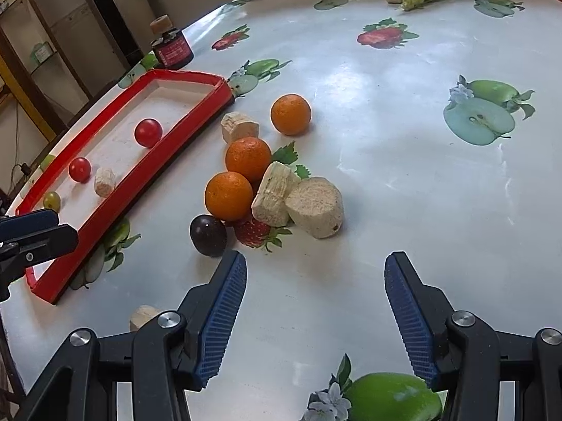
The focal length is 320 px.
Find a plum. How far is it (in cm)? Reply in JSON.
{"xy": [208, 235], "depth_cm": 19.9}
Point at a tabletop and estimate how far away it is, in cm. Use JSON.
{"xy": [409, 140], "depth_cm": 23.3}
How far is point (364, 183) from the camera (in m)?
0.219
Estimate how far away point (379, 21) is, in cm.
38.9
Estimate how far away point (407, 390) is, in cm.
12.6
